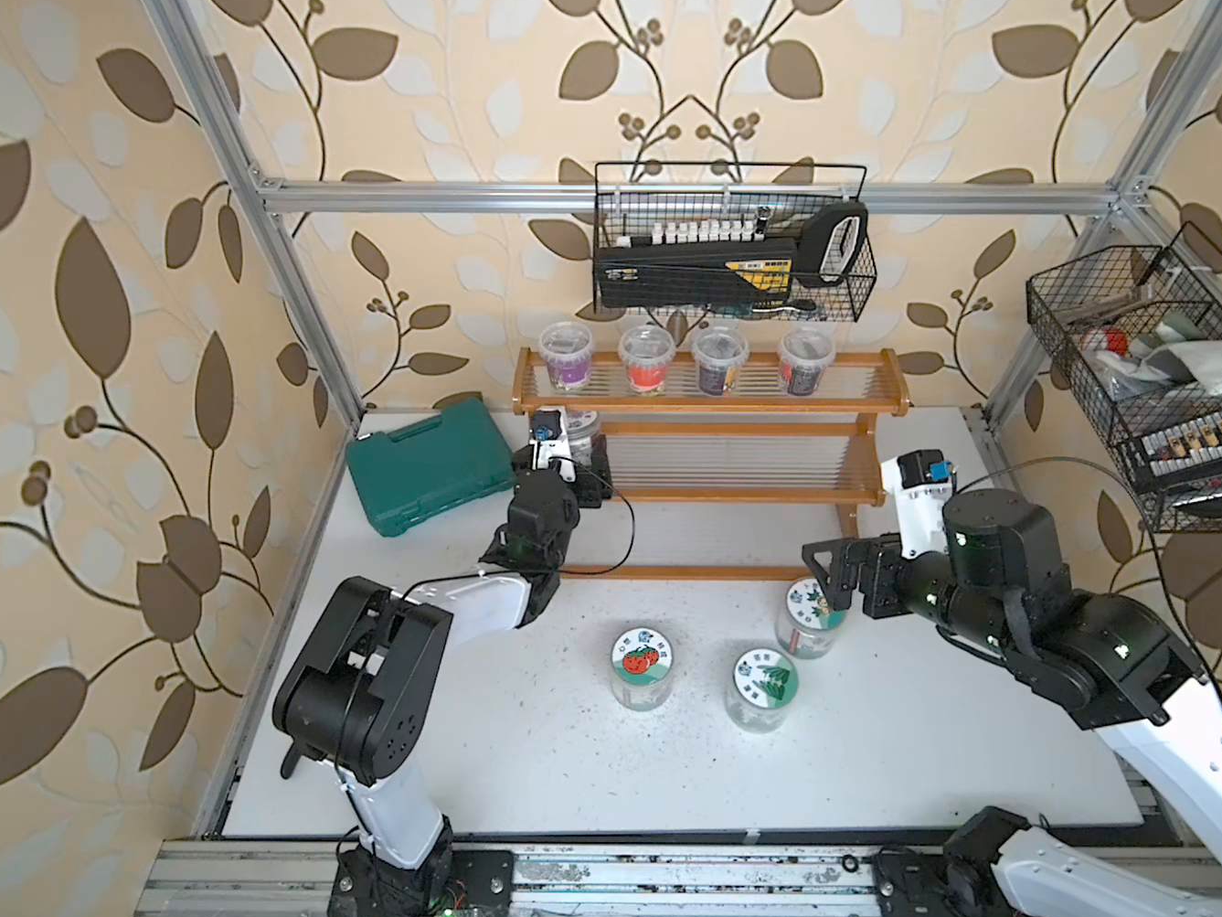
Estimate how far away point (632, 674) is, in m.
0.835
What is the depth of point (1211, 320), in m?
0.762
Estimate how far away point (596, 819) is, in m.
0.807
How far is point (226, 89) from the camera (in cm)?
84.8
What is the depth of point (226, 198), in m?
0.906
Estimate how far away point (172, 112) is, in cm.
80.3
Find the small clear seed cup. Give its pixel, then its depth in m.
(720, 351), 0.819 m
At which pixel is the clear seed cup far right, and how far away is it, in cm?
(805, 353), 81.1 cm
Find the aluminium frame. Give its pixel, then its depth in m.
(249, 198), 0.923 m
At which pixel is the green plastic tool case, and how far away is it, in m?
(409, 476), 1.102 m
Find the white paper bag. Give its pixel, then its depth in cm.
(1218, 367), 65.0 cm
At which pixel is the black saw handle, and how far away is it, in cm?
(815, 232), 85.6 cm
